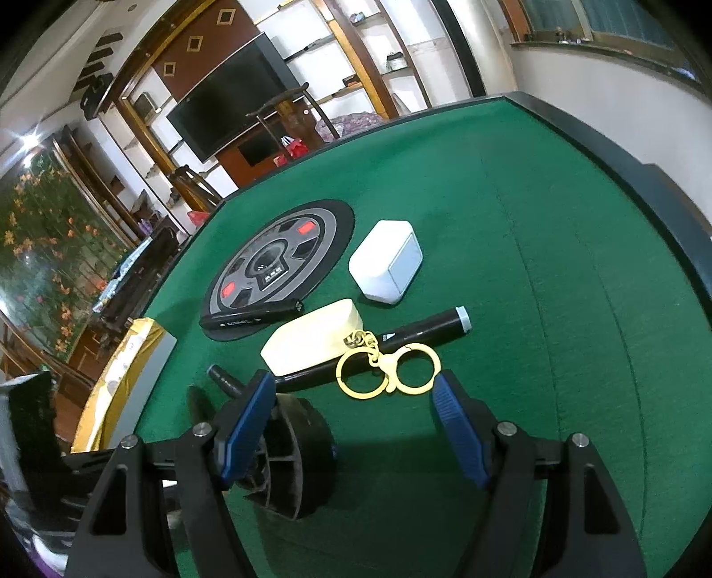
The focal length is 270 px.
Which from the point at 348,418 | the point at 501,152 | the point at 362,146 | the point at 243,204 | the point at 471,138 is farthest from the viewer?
the point at 243,204

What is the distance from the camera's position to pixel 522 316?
5.29 inches

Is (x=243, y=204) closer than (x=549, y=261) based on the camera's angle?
No

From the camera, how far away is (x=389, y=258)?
0.528 feet

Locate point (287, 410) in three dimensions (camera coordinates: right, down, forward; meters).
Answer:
(-0.031, 0.051, 0.117)

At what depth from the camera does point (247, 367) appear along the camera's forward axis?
212 millimetres

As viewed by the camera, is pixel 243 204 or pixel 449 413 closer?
pixel 449 413

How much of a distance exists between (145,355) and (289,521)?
0.886 feet

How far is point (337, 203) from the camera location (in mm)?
332

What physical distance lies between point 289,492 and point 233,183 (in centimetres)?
290.6

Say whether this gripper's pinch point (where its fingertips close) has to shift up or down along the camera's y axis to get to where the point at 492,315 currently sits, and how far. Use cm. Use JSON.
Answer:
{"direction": "up", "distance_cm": 2.7}

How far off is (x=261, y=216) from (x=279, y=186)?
0.124 m

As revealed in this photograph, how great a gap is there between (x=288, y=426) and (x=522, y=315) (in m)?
0.137

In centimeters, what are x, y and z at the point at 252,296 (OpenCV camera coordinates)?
(-10.9, -0.4, 27.8)

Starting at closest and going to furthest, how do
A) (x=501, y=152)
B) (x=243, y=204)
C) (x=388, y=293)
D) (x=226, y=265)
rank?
(x=388, y=293)
(x=501, y=152)
(x=226, y=265)
(x=243, y=204)

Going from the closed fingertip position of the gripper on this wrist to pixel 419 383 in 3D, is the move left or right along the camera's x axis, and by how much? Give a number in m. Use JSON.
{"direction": "right", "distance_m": 0.033}

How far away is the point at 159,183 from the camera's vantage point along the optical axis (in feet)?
7.668

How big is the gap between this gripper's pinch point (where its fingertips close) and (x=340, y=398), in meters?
0.036

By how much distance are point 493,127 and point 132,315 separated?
6.638ft

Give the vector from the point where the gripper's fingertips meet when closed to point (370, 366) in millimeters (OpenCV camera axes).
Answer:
(8, 1, 23)

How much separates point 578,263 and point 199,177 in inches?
73.85

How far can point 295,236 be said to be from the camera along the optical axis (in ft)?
1.052

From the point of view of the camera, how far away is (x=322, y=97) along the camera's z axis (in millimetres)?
1731

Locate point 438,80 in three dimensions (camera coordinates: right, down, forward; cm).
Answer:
(61.6, -161.7, 146.3)

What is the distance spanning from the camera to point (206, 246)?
51.7 centimetres

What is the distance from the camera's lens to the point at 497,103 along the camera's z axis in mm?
383

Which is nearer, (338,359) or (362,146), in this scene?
(338,359)
